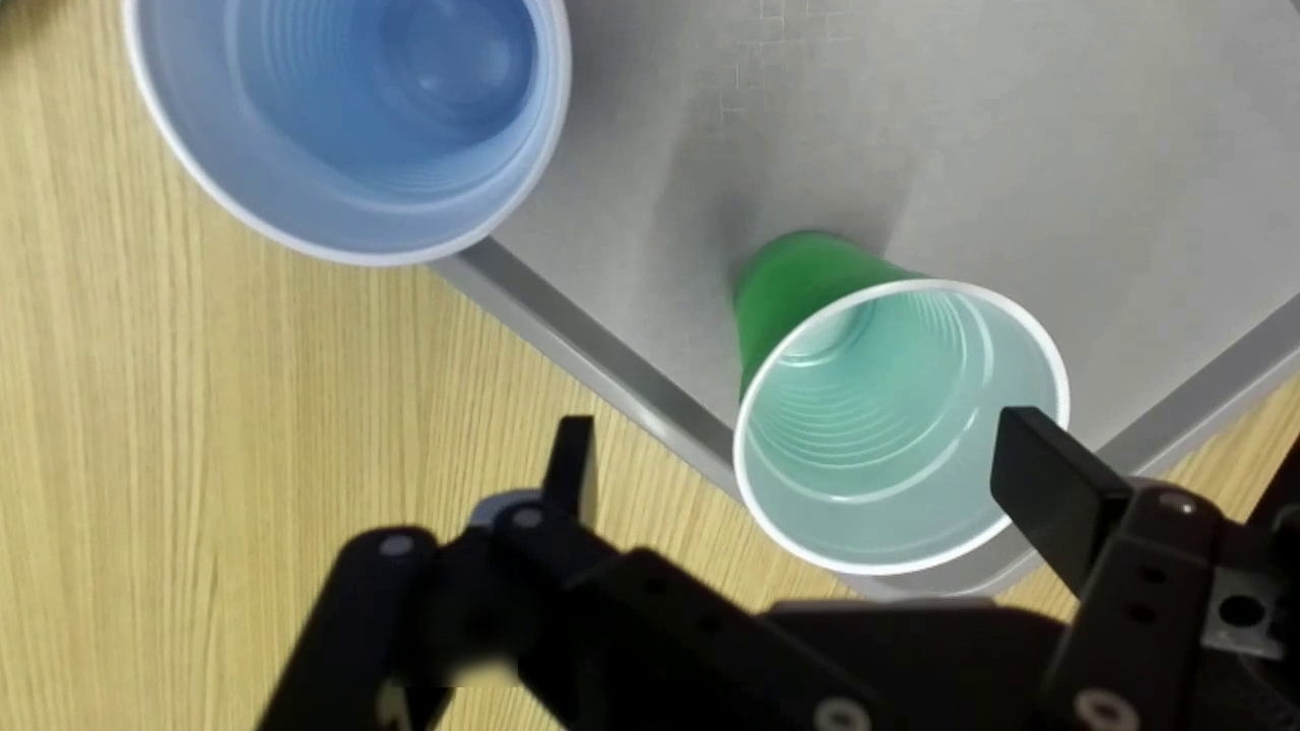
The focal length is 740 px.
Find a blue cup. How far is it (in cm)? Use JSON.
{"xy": [351, 122], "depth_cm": 23.7}
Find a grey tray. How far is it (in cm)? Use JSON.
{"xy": [966, 132], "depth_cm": 28.9}
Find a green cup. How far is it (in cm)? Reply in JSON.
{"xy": [885, 407], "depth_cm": 27.5}
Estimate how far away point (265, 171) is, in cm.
18.6
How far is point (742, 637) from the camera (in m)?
0.08
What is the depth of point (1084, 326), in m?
0.33
